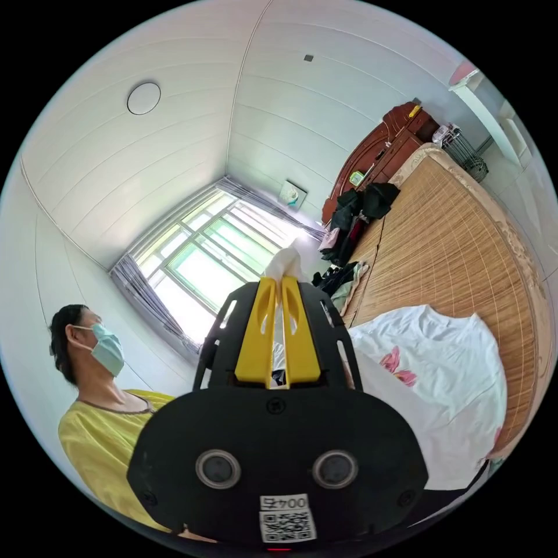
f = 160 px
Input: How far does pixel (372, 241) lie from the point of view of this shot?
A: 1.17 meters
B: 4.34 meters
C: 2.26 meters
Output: A
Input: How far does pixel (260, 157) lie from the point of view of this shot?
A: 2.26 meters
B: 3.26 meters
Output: A
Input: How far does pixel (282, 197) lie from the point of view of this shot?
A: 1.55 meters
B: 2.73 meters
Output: B
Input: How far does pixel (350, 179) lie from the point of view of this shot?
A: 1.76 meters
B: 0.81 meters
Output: A
